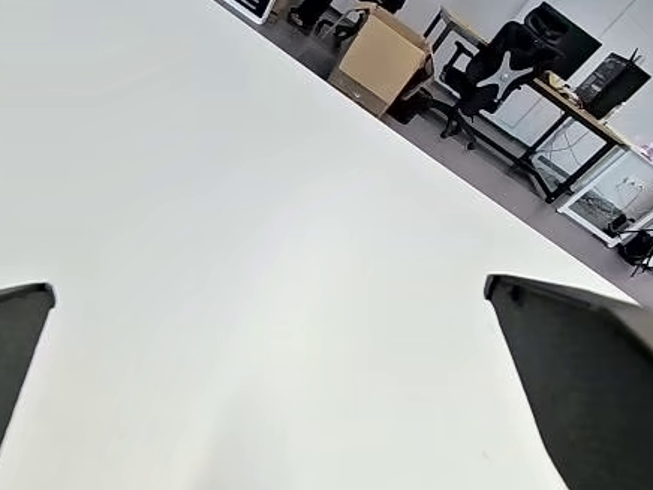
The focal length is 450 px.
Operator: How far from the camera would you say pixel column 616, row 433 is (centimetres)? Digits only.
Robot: 6.4
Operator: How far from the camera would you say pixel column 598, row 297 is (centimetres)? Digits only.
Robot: 7.8
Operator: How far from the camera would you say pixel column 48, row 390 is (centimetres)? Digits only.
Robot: 10.1
